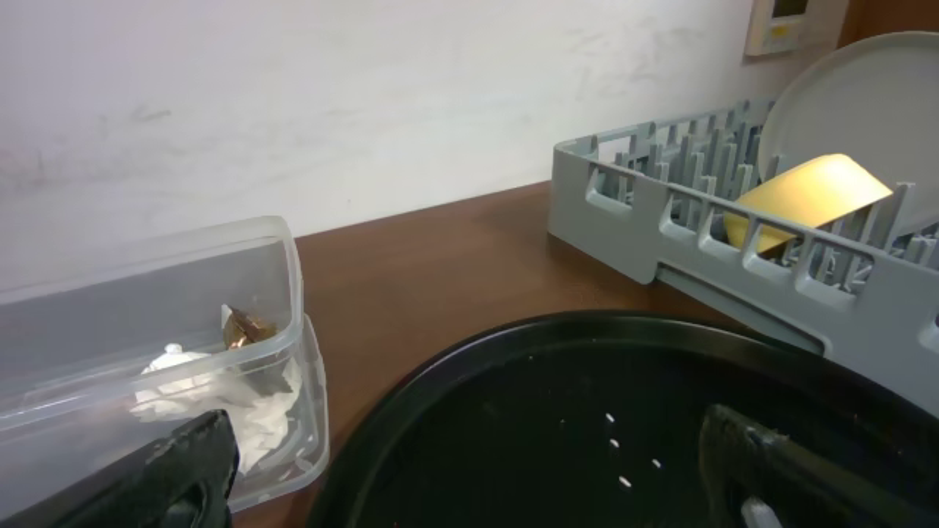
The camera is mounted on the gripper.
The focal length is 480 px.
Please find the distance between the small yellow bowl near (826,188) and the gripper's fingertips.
Roughly 0.386 meters
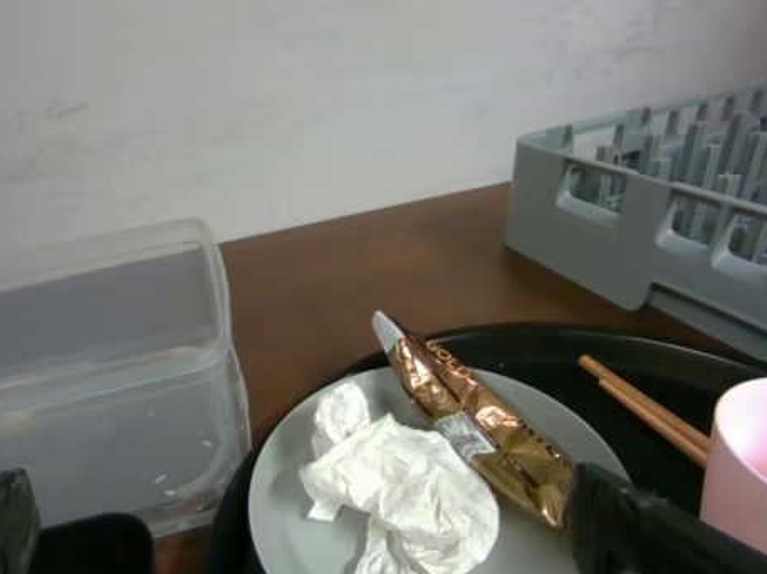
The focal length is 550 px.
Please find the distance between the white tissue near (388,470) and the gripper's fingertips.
Roughly 0.182 meters
